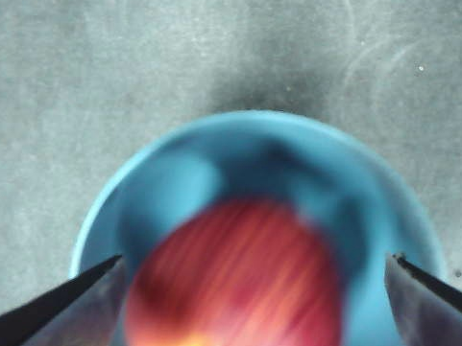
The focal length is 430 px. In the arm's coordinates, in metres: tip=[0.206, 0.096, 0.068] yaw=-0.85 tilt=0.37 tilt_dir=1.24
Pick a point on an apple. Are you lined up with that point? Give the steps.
Apple: at (232, 305)
Going straight down, the gripper lands at: (259, 266)
Error right in the image: about -0.008 m
Error up in the image: about -0.012 m
Image right, in the arm's axes = (cos(yaw), sin(yaw)) = (cos(-0.85), sin(-0.85)) = (0.660, -0.751)
Image up, in the arm's axes = (-sin(yaw), cos(yaw)) = (0.751, 0.660)
Move = error right * image right + error up * image up = -0.008 * (0.660, -0.751) + (-0.012) * (0.751, 0.660) = (-0.014, -0.002) m
Goal = tip + move = (0.206, 0.096) + (-0.014, -0.002) = (0.192, 0.094) m
Distance to move = sqrt((-0.014)^2 + (-0.002)^2) = 0.014 m
Lined up (within 0.02 m)? 0.014 < 0.02, so yes
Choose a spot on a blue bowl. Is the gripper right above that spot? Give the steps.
Blue bowl: at (382, 212)
Going straight down, the gripper lands at: (259, 266)
Error right in the image: about 0.039 m
Error up in the image: about 0.014 m
Image right, in the arm's axes = (cos(yaw), sin(yaw)) = (cos(-0.85), sin(-0.85)) = (0.660, -0.751)
Image up, in the arm's axes = (-sin(yaw), cos(yaw)) = (0.751, 0.660)
Move = error right * image right + error up * image up = 0.039 * (0.660, -0.751) + 0.014 * (0.751, 0.660) = (0.036, -0.020) m
Goal = tip + move = (0.206, 0.096) + (0.036, -0.020) = (0.242, 0.076) m
Distance to move = sqrt(0.036^2 + (-0.020)^2) = 0.041 m
Lined up (within 0.02 m)? 0.041 >= 0.02, so no
